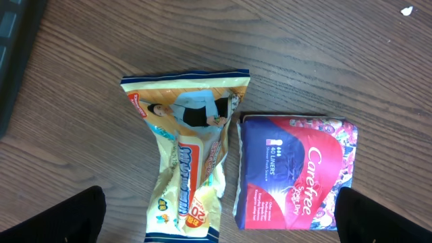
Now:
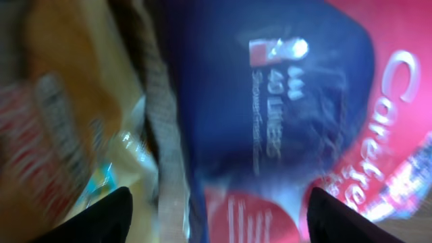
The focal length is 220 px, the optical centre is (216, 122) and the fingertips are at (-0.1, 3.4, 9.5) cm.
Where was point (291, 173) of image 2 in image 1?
[278, 183]
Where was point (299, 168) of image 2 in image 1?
[281, 182]
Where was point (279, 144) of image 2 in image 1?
[274, 170]
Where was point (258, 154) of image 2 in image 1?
[267, 172]
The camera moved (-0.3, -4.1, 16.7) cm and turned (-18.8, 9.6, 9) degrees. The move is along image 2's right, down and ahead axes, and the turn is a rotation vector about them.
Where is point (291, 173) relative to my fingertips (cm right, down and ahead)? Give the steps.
Same point in image 1: (278, 183)
Lens distortion: small
Corrected for the turn = (278, 183) rotated by (18.8, -9.6, -9) degrees = (241, 102)
Parallax in y = 102 − 173 = -71 px
Pixels from centre = 102 − 122 = -20 px
Depth = (focal length × move down − pixels from centre × move ahead) ÷ parallax = (220 × (-4.1) − (-20) × 16.7) ÷ (-71) = (-902 − (-334)) ÷ (-71) = -568 ÷ (-71) = 8.0 cm
Right of the camera = (x − centre x) × depth ÷ focal length = (291 − 216) × 8.0 ÷ 220 = 2.7 cm
Down from the camera = (y − centre y) × depth ÷ focal length = (173 − 122) × 8.0 ÷ 220 = 1.9 cm
From the fingertips = (right, down, depth) − fingertips = (2.7, 1.9, 8.0) − (-0.1, 3.4, 9.5) = (2.8, -1.5, -1.5) cm
Would closing now pinch that exact spot? no
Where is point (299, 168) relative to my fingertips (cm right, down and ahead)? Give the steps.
Same point in image 1: (281, 182)
Lens distortion: small
Corrected for the turn = (281, 182) rotated by (18.8, -9.6, -9) degrees = (244, 100)
Parallax in y = 100 − 168 = -68 px
Pixels from centre = 100 − 122 = -22 px
Depth = (focal length × move down − pixels from centre × move ahead) ÷ parallax = (220 × (-4.1) − (-22) × 16.7) ÷ (-68) = (-902 − (-367.4)) ÷ (-68) = -534.6 ÷ (-68) = 7.9 cm
Right of the camera = (x − centre x) × depth ÷ focal length = (299 − 216) × 7.9 ÷ 220 = 3.0 cm
Down from the camera = (y − centre y) × depth ÷ focal length = (168 − 122) × 7.9 ÷ 220 = 1.7 cm
From the fingertips = (right, down, depth) − fingertips = (3.0, 1.7, 7.9) − (-0.1, 3.4, 9.5) = (3.1, -1.7, -1.6) cm
Would closing now pinch that exact spot? no
